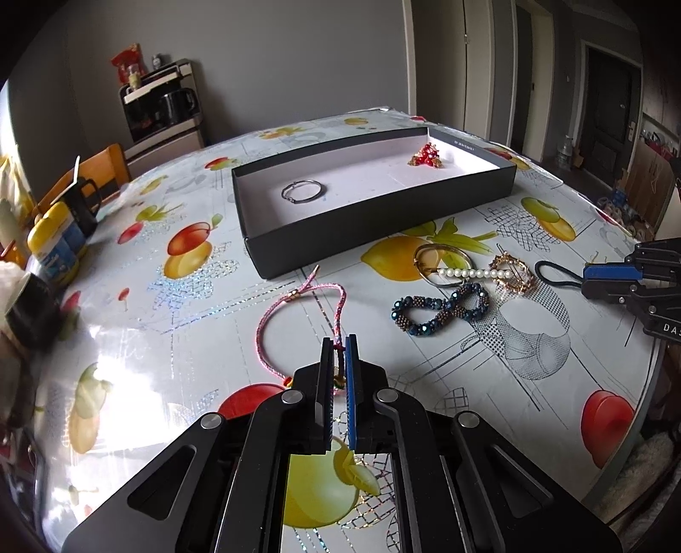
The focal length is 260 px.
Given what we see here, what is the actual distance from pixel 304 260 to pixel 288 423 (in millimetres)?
143

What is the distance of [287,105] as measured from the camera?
1191mm

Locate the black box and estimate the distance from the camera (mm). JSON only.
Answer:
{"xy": [375, 217], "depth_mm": 197}

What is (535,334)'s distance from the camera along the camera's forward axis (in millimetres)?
136

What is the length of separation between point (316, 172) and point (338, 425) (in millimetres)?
294

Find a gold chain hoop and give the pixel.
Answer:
(515, 272)

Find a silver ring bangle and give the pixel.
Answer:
(303, 189)

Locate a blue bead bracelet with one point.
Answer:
[442, 308]

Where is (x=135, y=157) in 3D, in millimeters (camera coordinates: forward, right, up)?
(766, -872, 526)

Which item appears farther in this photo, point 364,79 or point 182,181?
point 364,79

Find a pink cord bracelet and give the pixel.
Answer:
[272, 314]

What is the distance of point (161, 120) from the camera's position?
0.883m

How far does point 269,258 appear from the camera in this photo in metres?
0.182

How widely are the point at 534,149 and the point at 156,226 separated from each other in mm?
3623

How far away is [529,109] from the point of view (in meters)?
2.009

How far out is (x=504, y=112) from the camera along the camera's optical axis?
1695 mm

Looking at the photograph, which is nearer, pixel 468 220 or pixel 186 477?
pixel 186 477

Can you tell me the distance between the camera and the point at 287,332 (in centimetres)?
16.1

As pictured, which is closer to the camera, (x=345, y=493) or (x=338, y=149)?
(x=345, y=493)

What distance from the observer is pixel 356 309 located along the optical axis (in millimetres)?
168

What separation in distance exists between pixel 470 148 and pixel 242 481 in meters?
0.375

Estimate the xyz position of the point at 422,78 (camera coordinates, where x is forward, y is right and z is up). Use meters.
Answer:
(1.565, 0.650, 1.629)

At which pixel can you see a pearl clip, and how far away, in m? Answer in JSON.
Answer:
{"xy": [460, 272], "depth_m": 0.172}
